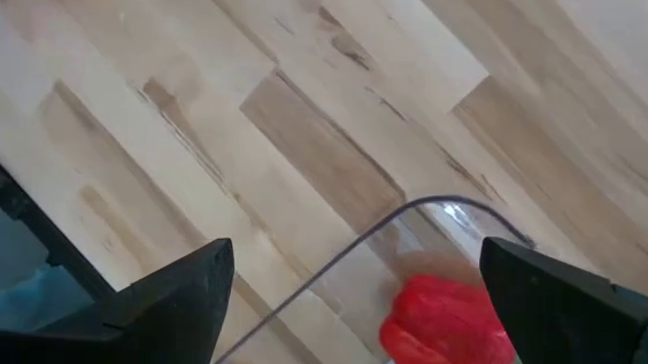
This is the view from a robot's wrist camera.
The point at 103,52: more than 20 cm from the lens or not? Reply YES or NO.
YES

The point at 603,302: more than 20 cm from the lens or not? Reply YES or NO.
NO

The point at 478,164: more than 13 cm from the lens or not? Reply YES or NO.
YES

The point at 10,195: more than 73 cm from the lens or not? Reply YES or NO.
NO

